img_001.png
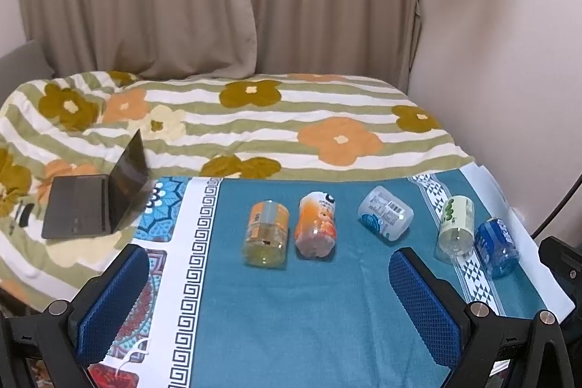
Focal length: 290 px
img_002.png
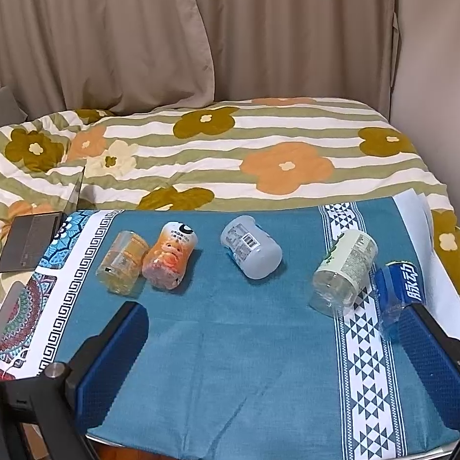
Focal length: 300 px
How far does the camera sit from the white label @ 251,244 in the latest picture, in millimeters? That's 394 millimetres.
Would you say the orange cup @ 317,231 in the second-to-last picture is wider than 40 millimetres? yes
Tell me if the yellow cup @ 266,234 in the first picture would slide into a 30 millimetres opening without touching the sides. no
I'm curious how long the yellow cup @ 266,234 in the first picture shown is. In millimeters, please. Looks like 99 millimetres.
